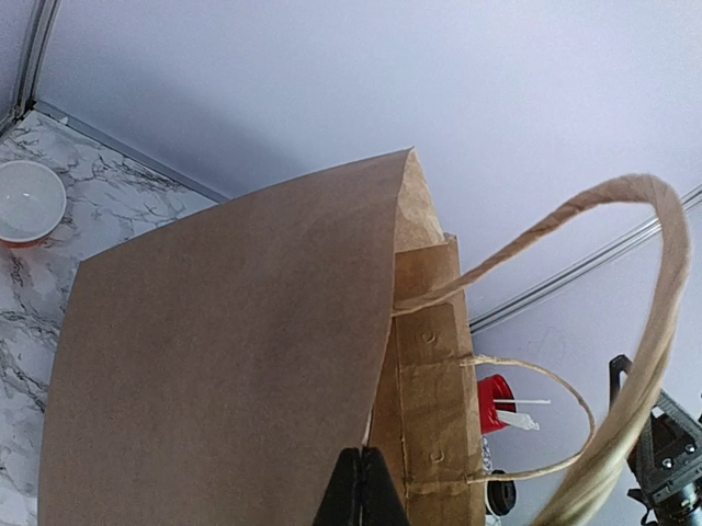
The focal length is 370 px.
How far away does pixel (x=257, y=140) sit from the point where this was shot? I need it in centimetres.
Somewhere near 55.7 cm.
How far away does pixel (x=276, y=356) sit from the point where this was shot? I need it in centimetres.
Somewhere near 12.0 cm.
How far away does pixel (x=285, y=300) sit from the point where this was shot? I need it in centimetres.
Somewhere near 12.9 cm.
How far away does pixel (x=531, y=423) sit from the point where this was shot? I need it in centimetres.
Somewhere near 54.5 cm.
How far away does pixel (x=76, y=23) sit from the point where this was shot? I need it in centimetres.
Somewhere near 34.2 cm.
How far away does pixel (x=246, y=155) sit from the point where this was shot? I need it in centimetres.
Somewhere near 57.6 cm.
